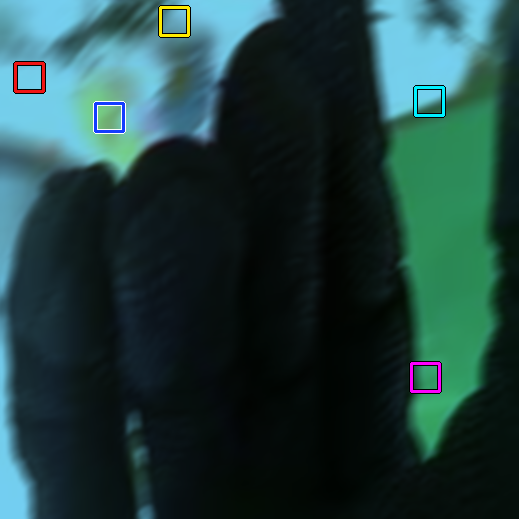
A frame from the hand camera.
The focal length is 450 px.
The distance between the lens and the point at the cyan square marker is 0.45 m.
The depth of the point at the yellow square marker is 0.21 m.
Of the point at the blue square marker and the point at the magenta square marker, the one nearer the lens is the point at the blue square marker.
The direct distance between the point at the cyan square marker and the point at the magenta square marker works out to 0.93 m.
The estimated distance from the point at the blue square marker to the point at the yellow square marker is 0.07 m.
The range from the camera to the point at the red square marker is 0.22 m.
